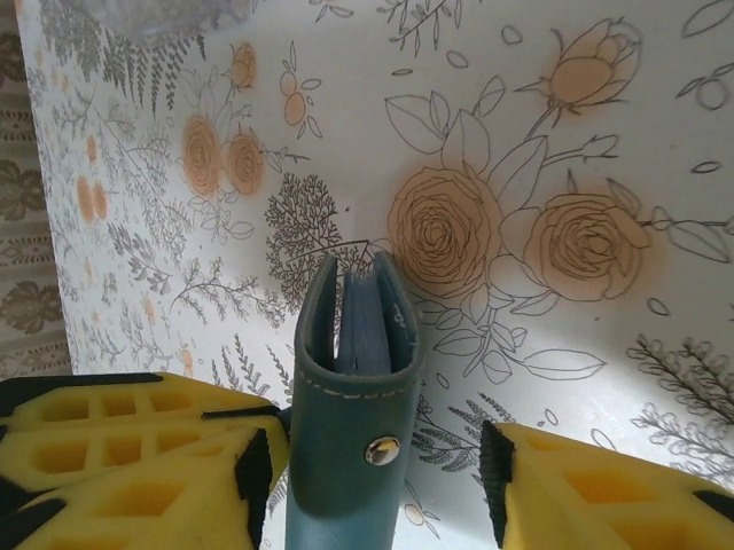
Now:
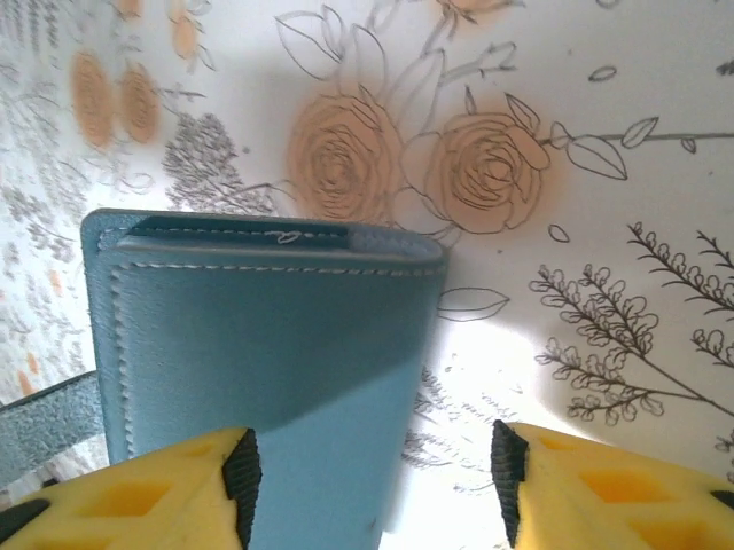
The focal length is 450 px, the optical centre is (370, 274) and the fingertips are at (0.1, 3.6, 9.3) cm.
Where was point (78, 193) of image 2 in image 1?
[180, 234]
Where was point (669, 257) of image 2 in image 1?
out of view
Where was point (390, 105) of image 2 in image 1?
[492, 181]
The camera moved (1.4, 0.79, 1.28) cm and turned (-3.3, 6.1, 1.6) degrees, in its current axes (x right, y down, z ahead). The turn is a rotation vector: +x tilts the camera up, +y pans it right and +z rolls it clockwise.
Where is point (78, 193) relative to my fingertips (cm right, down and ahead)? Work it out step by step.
Match in image 1: (180, 234)
Lens distortion: small
With the camera's turn undone = (180, 234) rotated by (3.3, -6.1, -1.6) degrees = (118, 211)
Shift in x = 118 − 78 = 40 px
Pixels from centre = 118 − 370 = -252 px
Depth = (focal length × move right − pixels from centre × move ahead) ÷ shift = (450 × 1.4 − (-252) × 1.28) ÷ 40 = (630 − (-322.56)) ÷ 40 = 952.56 ÷ 40 = 23.8 cm
Right of the camera ≈ -15.7 cm
Down from the camera ≈ -4.4 cm
From the fingertips = (right, down, depth) − fingertips = (-15.7, -4.4, 23.8) − (0.1, 3.6, 9.3) = (-15.8, -8.0, 14.5) cm
If I closed now, would that point be between the fingertips? no
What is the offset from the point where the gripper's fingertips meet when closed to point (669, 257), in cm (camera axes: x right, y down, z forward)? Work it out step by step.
Match in image 1: out of view, so can't triangulate
Depth ≈ 8.0 cm
Right of the camera = (x − centre x) × depth ÷ focal length = (669 − 370) × 8.0 ÷ 450 = 5.3 cm
Down from the camera = (y − centre y) × depth ÷ focal length = (257 − 274) × 8.0 ÷ 450 = -0.3 cm
From the fingertips = (right, down, depth) − fingertips = (5.3, -0.3, 8.0) − (0.1, 3.6, 9.3) = (5.2, -3.9, -1.3) cm
If I closed now, would that point be between the fingertips? no
